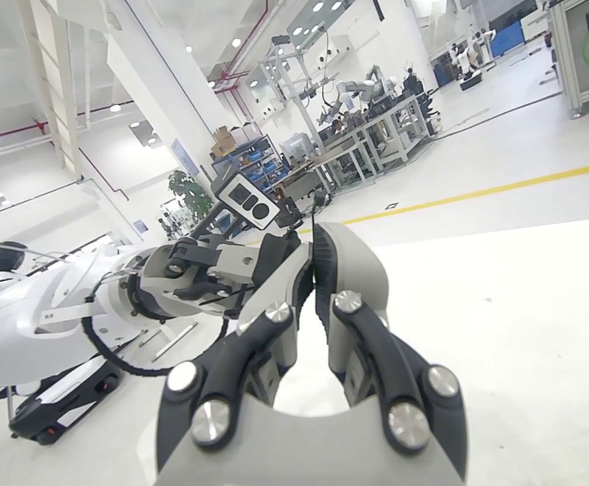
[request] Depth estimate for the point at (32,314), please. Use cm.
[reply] 27.3cm
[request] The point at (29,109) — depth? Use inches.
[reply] 230.3in
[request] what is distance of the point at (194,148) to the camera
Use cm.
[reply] 475.6cm
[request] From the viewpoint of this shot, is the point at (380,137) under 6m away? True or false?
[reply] true
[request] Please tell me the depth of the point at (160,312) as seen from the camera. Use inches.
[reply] 8.9in
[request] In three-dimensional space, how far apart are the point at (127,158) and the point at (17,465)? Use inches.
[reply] 242.9in
